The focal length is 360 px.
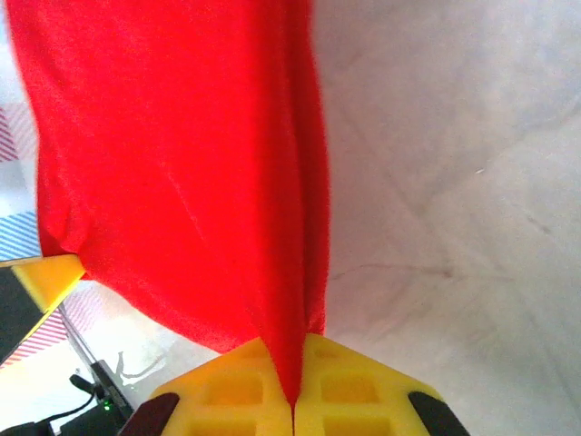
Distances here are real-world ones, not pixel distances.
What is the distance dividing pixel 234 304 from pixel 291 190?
0.271ft

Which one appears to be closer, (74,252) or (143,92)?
(143,92)

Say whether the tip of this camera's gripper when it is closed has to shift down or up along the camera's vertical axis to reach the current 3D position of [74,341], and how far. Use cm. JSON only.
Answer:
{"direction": "down", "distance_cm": 17.6}

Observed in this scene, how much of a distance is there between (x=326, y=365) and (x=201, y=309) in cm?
12.3

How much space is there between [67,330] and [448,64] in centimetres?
76.2

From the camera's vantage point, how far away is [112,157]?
198 mm

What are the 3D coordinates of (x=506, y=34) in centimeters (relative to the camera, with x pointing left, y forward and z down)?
(-4.2, 6.7, -3.5)

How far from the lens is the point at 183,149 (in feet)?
0.48

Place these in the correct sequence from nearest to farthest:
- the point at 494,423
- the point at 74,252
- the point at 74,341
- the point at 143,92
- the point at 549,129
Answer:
1. the point at 549,129
2. the point at 494,423
3. the point at 143,92
4. the point at 74,252
5. the point at 74,341

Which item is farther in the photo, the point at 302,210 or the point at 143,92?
the point at 143,92

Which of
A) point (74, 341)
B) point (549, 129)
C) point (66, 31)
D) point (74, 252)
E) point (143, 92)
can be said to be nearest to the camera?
point (549, 129)

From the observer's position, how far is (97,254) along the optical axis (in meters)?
0.24

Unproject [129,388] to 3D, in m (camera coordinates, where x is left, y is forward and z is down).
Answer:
(0.181, 0.408, 0.195)

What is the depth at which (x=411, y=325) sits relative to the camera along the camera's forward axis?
10.0 centimetres

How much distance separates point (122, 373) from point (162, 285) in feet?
0.92

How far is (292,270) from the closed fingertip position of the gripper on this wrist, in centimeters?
2.3

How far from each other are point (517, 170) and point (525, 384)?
0.05 metres

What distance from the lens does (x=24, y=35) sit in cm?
22.7

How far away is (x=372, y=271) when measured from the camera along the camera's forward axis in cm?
10.5

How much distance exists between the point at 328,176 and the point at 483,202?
4.4 cm

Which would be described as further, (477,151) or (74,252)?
(74,252)

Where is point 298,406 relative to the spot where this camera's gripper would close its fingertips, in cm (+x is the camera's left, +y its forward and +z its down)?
(-0.1, -3.3, -0.4)

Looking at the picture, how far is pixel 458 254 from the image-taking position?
0.09 meters

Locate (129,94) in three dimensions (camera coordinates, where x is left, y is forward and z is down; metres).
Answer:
(0.073, 0.165, -0.058)

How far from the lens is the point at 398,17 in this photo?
0.262 feet

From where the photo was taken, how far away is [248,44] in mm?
103

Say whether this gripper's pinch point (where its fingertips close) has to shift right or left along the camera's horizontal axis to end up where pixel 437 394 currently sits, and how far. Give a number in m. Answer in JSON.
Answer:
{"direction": "right", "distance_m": 0.025}
